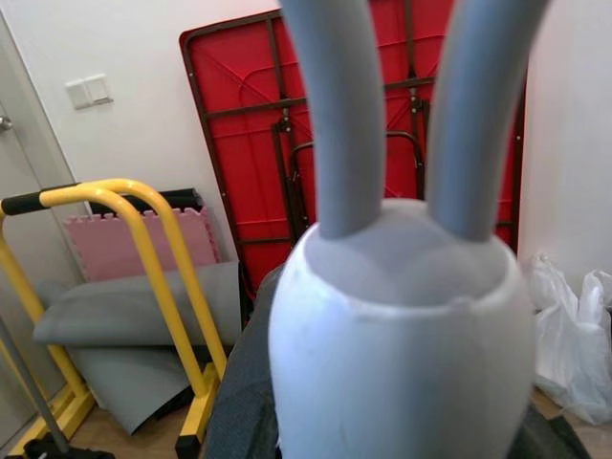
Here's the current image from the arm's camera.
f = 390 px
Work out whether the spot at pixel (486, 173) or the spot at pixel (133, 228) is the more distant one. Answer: spot at pixel (133, 228)
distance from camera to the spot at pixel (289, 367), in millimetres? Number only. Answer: 63
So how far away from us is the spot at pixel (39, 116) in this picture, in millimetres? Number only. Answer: 1310
